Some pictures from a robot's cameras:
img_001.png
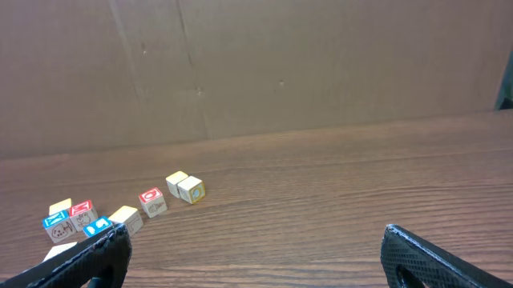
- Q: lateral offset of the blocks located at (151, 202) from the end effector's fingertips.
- About 0.159 m left, I think.
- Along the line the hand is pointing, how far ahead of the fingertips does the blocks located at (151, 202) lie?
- Roughly 0.250 m ahead of the tips.
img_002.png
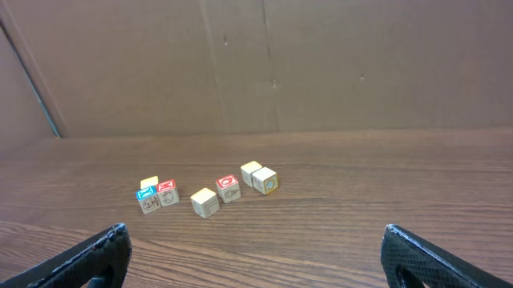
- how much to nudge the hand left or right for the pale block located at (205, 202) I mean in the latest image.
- 0.074 m left, approximately.
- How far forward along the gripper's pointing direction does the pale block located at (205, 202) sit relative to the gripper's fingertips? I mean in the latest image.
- 0.245 m in the pointing direction.
